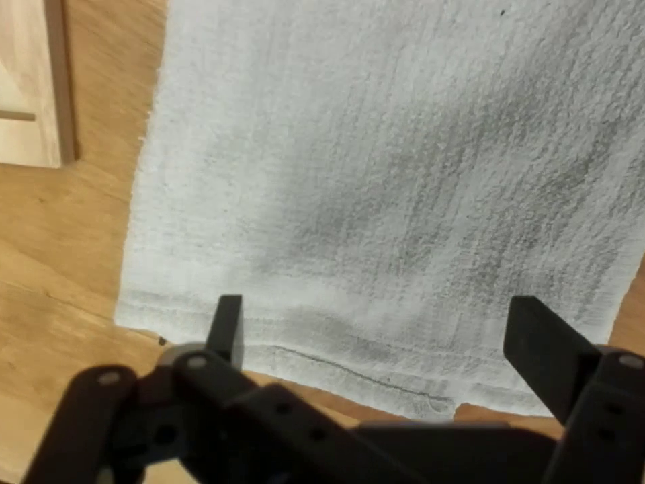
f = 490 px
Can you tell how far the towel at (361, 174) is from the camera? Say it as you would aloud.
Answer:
Twenty centimetres
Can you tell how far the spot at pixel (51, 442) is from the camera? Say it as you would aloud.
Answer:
Eight centimetres
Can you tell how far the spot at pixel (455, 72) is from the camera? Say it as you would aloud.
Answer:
Eighteen centimetres
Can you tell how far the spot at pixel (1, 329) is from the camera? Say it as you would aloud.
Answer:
Twenty-five centimetres
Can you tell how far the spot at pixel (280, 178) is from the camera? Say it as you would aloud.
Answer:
Twenty centimetres
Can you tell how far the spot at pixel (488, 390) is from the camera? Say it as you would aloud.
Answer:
Twenty-four centimetres
